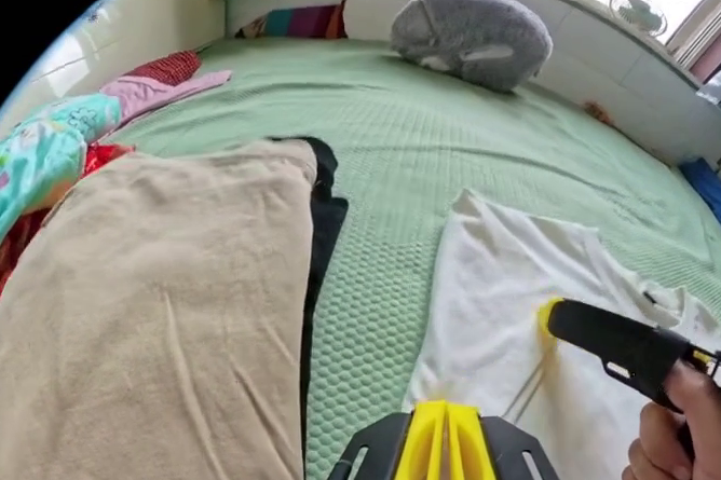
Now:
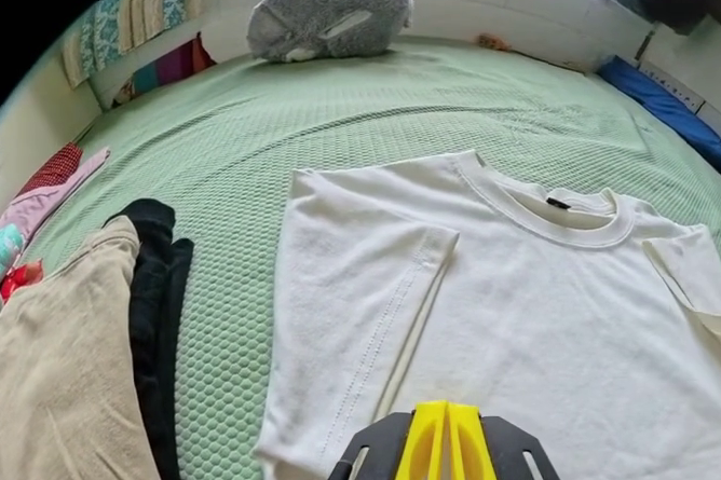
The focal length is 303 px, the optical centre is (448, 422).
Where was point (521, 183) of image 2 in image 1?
[625, 270]
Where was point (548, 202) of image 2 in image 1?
[643, 294]
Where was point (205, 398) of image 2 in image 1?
[342, 361]
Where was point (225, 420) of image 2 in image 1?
[359, 389]
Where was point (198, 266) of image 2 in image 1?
[348, 231]
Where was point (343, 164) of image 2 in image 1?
[491, 197]
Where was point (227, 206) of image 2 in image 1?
[380, 187]
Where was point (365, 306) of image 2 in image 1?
[506, 335]
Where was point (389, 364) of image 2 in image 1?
[517, 390]
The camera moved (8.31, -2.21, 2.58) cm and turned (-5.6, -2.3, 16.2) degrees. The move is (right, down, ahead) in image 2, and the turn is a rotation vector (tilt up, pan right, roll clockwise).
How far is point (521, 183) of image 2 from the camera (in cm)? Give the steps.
Same point in image 1: (625, 270)
Lens distortion: too large to triangulate
Estimated depth ≈ 23.7 cm
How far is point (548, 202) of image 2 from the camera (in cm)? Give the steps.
Same point in image 1: (643, 294)
Lens distortion: too large to triangulate
Estimated depth ≈ 22.6 cm
